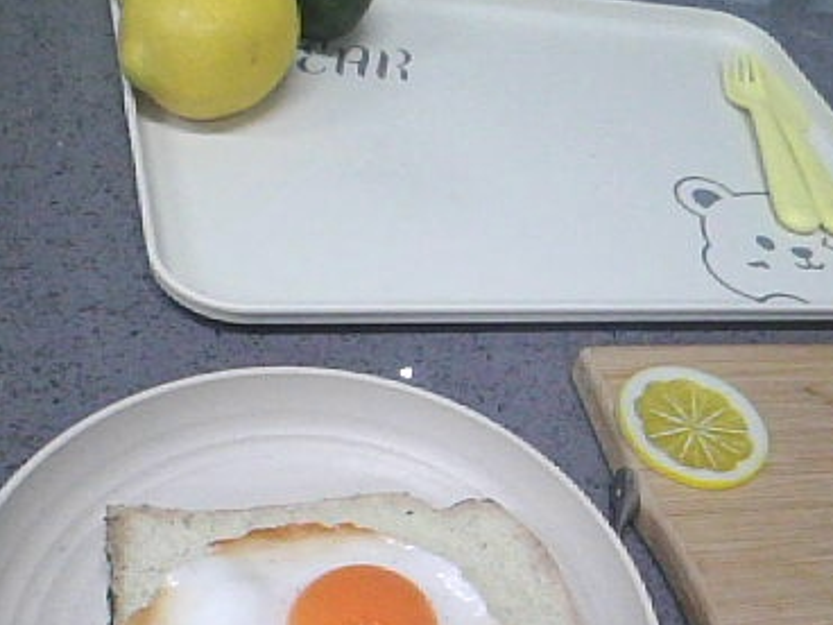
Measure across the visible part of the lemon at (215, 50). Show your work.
Physical size ≈ 7.3 cm
Edges: (118, 50), (295, 50)
Apparent size = 295 - 118 = 177 px
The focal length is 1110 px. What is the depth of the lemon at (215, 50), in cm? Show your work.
Depth = focal length * physical size / apparent size = 1110 * 7.3 / 177 = 45.8 cm
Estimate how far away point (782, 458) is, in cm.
41.7
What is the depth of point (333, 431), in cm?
37.5
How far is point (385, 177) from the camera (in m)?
0.497
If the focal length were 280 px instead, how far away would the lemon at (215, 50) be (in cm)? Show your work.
Depth = focal length * physical size / apparent size = 280 * 7.3 / 177 = 11.5 cm
